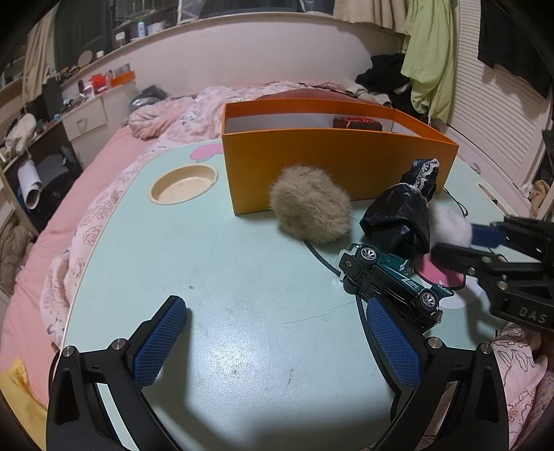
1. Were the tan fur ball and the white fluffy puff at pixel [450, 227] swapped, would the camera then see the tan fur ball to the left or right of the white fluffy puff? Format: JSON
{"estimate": "right"}
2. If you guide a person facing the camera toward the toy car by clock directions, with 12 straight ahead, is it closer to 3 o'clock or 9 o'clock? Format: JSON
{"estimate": "9 o'clock"}
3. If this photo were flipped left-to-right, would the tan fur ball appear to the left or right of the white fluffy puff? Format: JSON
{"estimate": "right"}
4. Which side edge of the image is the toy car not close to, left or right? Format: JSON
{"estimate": "left"}
